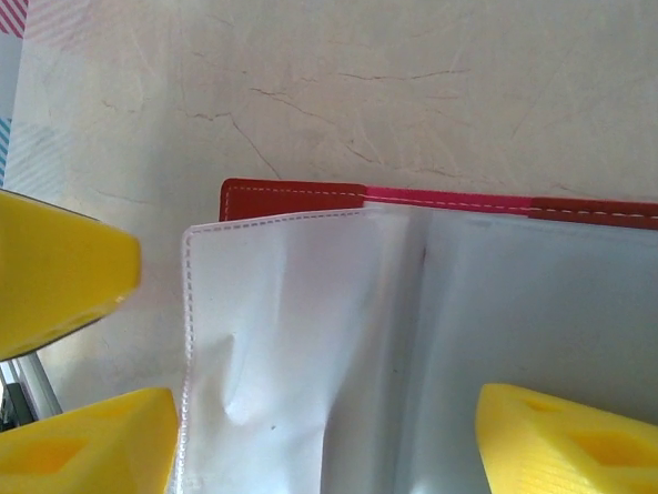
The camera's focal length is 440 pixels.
closer to camera (the surface at <315, 89> vs the surface at <147, 148>): The surface at <315, 89>.
closer to camera (the surface at <488, 250> vs the surface at <140, 365>): The surface at <488, 250>.
depth reading for the surface at <404, 130>: 4.8 in.
the surface at <428, 407> distance from viewpoint: 4.5 in.
the surface at <147, 148> / the surface at <404, 130> distance: 6.2 in.
depth of the surface at <416, 323>: 4.7 in.
line length the surface at <416, 323> to the surface at <428, 407>: 0.9 in.
